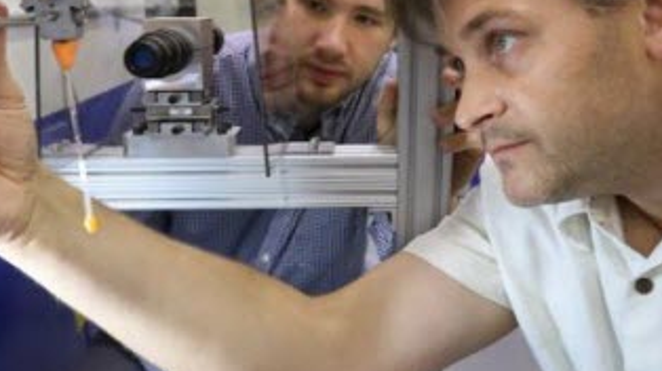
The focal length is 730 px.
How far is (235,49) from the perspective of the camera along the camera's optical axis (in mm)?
1037

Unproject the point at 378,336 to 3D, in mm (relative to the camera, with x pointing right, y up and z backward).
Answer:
(50, -157, -766)

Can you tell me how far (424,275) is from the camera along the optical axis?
76cm

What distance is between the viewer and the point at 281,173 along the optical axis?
0.73 meters

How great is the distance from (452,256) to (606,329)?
0.17 m

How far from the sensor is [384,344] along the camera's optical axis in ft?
2.51

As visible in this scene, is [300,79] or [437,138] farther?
[300,79]

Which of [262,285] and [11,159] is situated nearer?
[11,159]

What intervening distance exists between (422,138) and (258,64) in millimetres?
256

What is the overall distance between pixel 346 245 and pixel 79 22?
0.67m

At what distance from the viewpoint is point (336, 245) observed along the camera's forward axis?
115cm

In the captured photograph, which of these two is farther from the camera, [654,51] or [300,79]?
[300,79]

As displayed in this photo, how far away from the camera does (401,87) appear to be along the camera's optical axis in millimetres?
708

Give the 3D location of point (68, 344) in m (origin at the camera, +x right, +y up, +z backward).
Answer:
(-0.49, -0.30, -1.40)

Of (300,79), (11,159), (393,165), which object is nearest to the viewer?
(11,159)

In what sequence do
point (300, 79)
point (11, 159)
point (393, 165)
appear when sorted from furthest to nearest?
1. point (300, 79)
2. point (393, 165)
3. point (11, 159)

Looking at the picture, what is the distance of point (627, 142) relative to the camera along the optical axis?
659mm

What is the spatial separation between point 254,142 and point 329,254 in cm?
32

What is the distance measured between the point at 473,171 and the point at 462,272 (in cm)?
11

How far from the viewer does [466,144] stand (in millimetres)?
719

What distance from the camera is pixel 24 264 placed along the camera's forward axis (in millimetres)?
634

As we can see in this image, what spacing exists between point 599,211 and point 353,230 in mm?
486

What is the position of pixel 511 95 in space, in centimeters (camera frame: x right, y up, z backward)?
(16, 8, -65)
